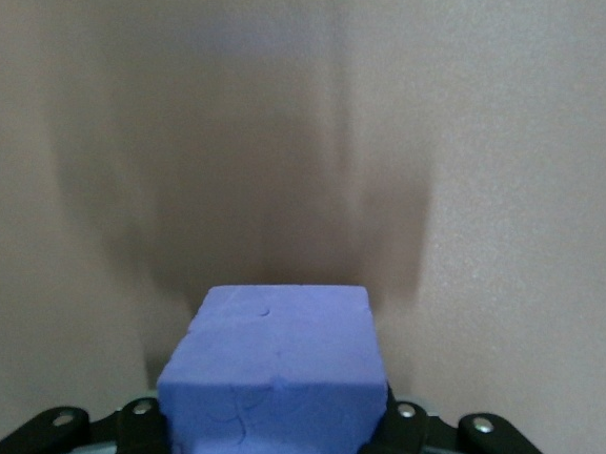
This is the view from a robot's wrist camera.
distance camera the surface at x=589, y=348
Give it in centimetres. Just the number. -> 15.5
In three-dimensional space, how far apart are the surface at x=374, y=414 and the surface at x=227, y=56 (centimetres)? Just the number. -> 12.4
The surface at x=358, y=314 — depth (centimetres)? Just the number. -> 13.4
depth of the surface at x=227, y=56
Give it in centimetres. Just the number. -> 14.4
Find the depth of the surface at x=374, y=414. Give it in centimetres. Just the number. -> 10.4
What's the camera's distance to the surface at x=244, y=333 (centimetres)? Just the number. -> 12.4
